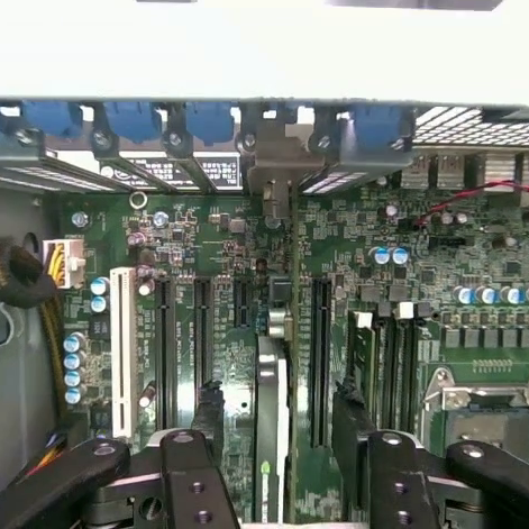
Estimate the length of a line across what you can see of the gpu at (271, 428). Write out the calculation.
True span ~ 1.1 cm
Edge pixels: (257, 428), (287, 429)
Apparent span = sqrt((287 - 257)**2 + (429 - 428)**2) = 30 px
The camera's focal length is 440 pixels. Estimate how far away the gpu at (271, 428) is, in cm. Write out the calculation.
Depth = focal length * true span / apparent span = 440 * 1.1 / 30 = 16.1 cm
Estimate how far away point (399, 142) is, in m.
0.120
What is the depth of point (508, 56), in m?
0.080
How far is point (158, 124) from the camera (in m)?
0.115
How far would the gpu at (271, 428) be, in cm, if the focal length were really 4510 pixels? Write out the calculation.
Depth = focal length * true span / apparent span = 4510 * 1.1 / 30 = 165.4 cm
